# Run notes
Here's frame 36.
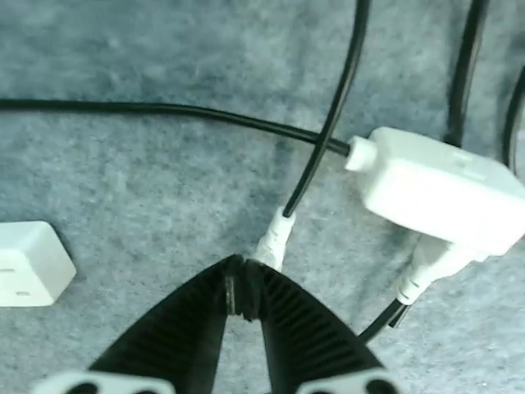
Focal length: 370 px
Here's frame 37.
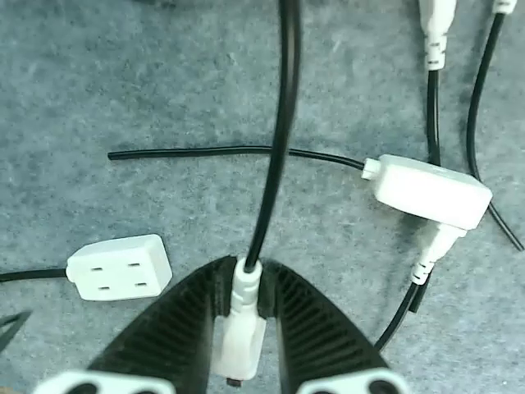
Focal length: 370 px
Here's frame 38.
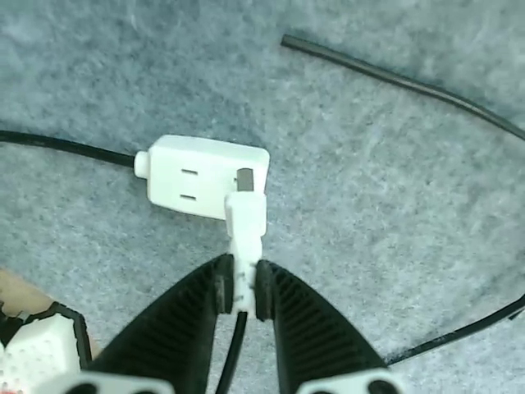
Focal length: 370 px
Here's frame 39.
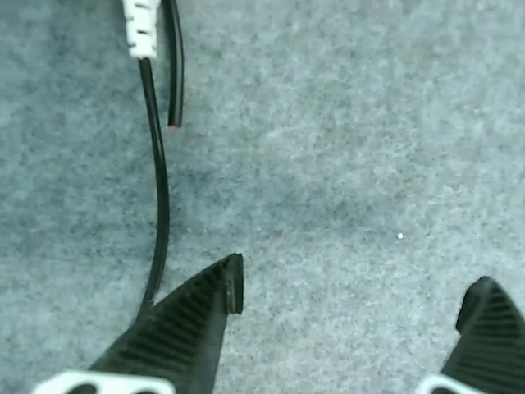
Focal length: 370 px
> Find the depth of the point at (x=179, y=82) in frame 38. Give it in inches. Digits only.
5.9
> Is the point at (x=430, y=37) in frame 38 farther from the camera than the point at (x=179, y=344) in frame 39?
Yes
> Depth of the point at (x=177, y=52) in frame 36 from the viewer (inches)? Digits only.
4.4
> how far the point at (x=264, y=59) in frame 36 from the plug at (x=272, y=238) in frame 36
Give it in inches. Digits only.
2.6
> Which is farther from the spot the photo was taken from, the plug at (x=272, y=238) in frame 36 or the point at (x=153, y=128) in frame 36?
plug at (x=272, y=238) in frame 36
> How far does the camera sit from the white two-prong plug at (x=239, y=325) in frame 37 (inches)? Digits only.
4.4
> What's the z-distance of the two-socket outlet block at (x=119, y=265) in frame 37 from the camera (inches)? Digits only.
7.5
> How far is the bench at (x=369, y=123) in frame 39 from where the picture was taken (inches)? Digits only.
5.3
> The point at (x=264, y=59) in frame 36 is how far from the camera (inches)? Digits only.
4.4
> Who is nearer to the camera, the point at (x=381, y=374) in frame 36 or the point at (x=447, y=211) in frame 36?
point at (x=381, y=374) in frame 36
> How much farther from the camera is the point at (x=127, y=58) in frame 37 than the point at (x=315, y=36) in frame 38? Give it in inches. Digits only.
1.4
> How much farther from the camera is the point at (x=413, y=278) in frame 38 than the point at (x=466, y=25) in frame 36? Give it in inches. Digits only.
3.5
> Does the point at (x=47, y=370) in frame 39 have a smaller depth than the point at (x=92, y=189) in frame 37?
Yes
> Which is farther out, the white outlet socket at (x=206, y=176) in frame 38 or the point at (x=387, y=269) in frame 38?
point at (x=387, y=269) in frame 38
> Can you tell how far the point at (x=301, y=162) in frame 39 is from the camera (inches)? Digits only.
5.3
